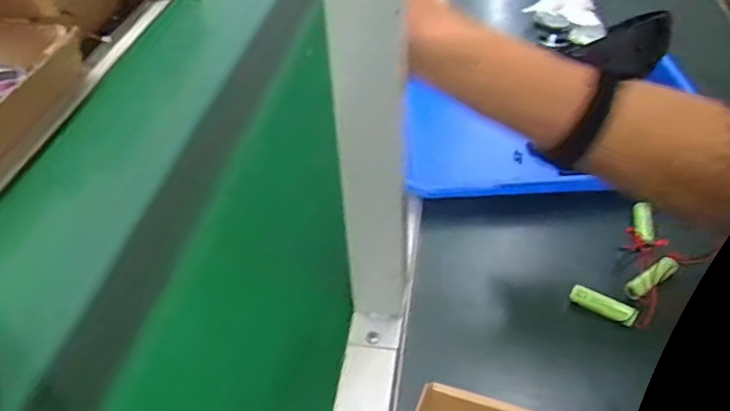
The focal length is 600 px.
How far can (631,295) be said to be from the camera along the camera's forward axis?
498mm

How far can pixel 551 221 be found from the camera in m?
0.597

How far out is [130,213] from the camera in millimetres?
1114

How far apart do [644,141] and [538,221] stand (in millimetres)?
172

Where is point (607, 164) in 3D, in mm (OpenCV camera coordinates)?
(182, -31, 452)

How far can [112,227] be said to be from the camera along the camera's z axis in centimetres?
110.9

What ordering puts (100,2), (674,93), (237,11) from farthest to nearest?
1. (237,11)
2. (100,2)
3. (674,93)

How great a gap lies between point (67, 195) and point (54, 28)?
1.153 ft

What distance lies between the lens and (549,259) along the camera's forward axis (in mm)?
602

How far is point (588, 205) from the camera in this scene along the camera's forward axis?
590 millimetres

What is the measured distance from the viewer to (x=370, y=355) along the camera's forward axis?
470 mm

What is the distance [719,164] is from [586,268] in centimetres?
18.5

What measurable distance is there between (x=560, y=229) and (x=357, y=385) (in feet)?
0.887

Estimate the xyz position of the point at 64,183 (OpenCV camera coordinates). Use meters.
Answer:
(-0.514, -0.037, 1.032)

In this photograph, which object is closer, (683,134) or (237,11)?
(683,134)

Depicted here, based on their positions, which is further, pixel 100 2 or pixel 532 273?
pixel 100 2

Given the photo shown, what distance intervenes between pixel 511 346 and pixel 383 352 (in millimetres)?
189

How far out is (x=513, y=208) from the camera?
1.971ft

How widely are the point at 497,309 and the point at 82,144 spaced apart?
2.485ft

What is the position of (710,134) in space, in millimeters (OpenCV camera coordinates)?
(250, -52, 437)

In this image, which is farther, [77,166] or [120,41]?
[77,166]

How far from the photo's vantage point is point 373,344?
0.477 meters

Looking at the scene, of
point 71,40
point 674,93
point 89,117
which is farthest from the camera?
point 89,117
